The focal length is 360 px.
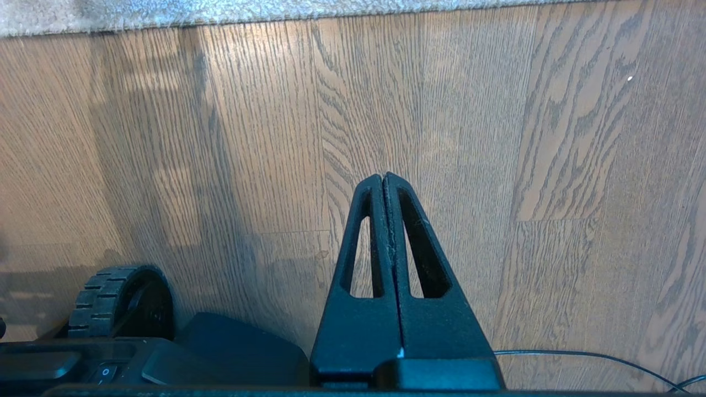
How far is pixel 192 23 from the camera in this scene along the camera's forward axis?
0.386 meters

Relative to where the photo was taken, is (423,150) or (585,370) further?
(585,370)

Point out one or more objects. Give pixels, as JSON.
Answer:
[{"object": "thin black cable", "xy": [599, 355]}]

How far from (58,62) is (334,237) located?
390 millimetres

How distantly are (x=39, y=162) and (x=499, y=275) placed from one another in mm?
642

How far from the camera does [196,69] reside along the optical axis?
41.1cm

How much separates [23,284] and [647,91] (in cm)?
89.6

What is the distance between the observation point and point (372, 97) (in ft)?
1.378

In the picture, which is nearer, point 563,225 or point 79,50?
point 79,50

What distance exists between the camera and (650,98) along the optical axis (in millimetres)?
421

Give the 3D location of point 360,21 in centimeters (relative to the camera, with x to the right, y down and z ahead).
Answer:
(0.8, -19.7, 38.7)

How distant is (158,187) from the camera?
474 millimetres

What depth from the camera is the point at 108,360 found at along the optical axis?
1.138ft

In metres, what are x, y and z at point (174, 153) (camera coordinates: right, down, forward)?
(-0.229, -0.061, 0.454)

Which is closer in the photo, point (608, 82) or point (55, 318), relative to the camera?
point (608, 82)

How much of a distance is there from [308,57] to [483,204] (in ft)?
0.944

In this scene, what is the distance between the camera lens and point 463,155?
0.446m

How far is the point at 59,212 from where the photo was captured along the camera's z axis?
490 mm
